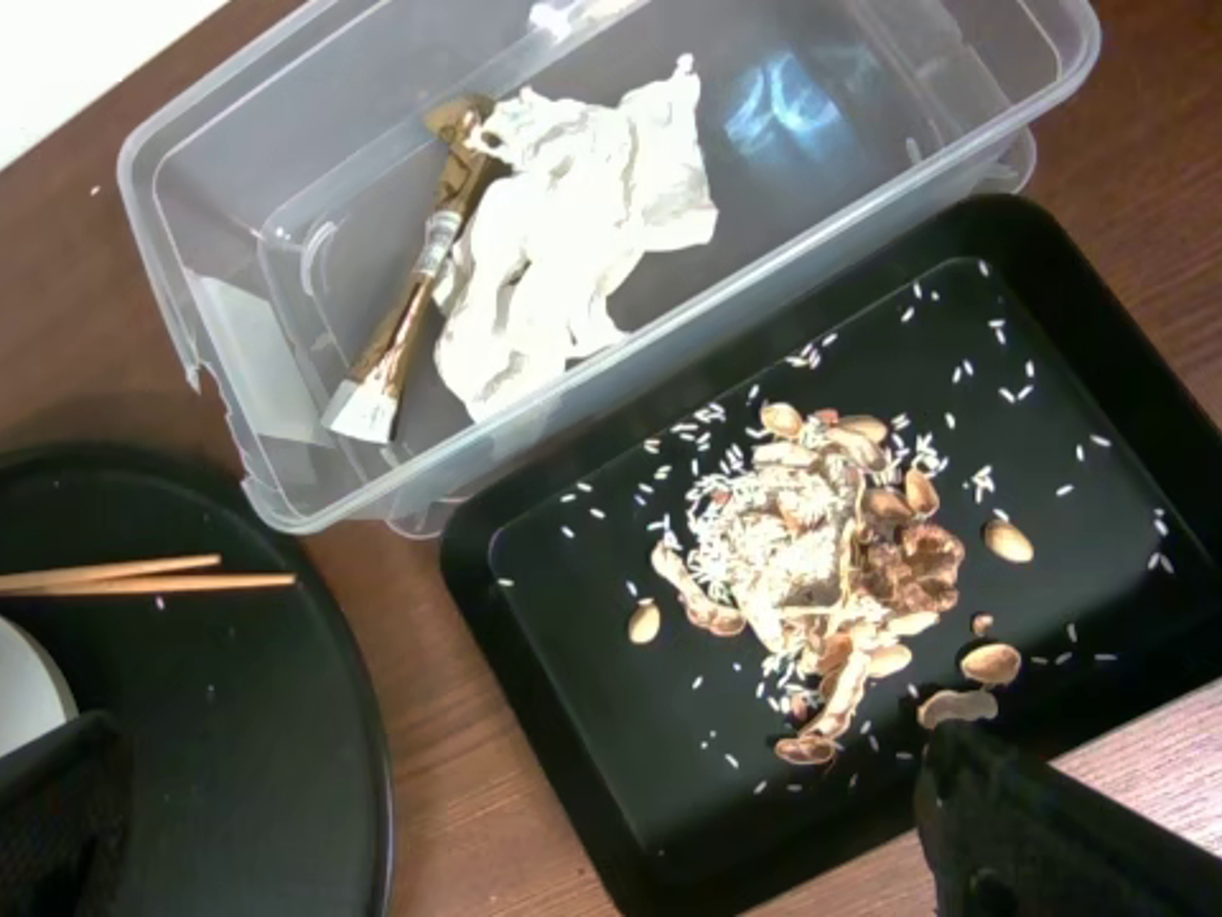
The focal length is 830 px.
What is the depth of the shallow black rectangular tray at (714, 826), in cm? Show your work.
Physical span ≈ 27.8 cm
Opposite edges: (530, 736), (1186, 391)
Span in the image = √((1186 − 530)² + (736 − 391)²) = 741 px
Distance = focal length × physical span / span in the image = 830 × 27.8 / 741 = 31.1 cm
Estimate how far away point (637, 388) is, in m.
0.353
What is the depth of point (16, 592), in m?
0.434
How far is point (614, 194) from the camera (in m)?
0.355
